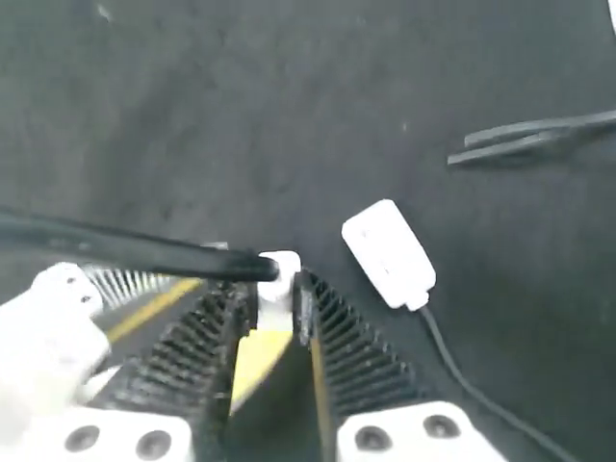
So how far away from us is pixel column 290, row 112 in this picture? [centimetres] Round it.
24

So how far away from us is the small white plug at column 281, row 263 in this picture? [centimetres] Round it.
13

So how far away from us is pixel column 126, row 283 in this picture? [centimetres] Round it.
18

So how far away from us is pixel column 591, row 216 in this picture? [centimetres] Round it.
23

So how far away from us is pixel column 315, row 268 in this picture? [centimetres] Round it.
24

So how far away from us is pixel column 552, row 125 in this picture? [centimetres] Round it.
23

